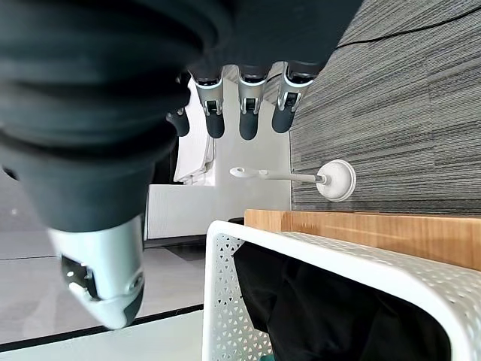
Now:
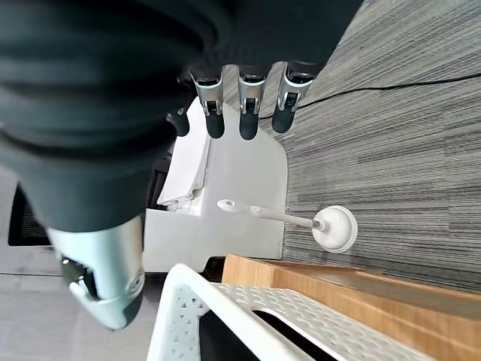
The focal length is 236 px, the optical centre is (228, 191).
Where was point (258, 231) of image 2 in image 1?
[268, 192]
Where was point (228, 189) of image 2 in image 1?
[237, 159]
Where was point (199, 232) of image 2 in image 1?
[217, 200]
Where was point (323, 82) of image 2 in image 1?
hidden
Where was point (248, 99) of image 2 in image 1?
on the gripper
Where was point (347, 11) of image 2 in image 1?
on the gripper
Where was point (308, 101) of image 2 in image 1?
hidden
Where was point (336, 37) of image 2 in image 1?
on the gripper
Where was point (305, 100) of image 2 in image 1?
hidden
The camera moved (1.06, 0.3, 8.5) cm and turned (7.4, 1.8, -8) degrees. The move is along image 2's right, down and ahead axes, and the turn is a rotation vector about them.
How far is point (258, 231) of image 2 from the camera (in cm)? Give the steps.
Same point in image 1: (268, 192)
Lens distortion: small
Corrected for the turn = (268, 192) rotated by (-7.4, -1.8, 8) degrees = (258, 228)
Disparity in y = 228 - 231 = -3 px, too small to triangulate
Estimated depth ≈ 73.5 cm
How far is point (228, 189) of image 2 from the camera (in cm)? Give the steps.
Same point in image 1: (237, 159)
Lens distortion: small
Corrected for the turn = (237, 159) rotated by (-7.4, -1.8, 8) degrees = (232, 191)
Disparity in x = 232 - 228 = 4 px, too small to triangulate
Estimated depth ≈ 69.6 cm
